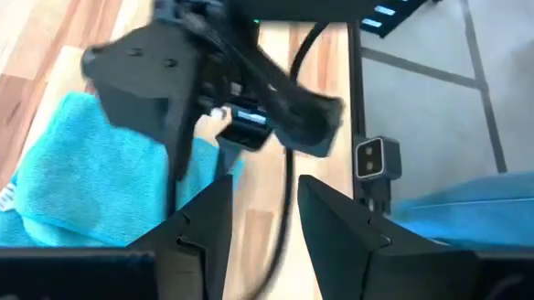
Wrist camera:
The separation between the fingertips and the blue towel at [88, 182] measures 23.1 cm.
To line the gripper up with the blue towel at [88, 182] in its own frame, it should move 15.7 cm left and 7.9 cm down.
